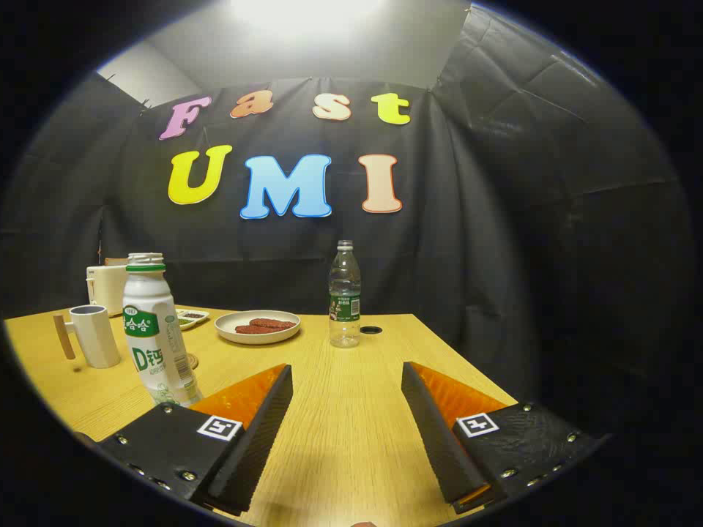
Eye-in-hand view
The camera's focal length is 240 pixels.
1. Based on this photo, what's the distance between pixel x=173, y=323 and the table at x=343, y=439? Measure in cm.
20.7 centimeters.
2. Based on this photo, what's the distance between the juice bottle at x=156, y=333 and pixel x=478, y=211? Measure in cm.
96.7 centimeters.
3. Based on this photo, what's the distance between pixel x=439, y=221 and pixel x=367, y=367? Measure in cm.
74.1 centimeters.
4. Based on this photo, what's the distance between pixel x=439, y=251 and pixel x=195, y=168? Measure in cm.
108.7 centimeters.
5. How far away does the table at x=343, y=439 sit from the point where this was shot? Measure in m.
0.176 meters.
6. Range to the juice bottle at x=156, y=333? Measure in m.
0.148 meters.
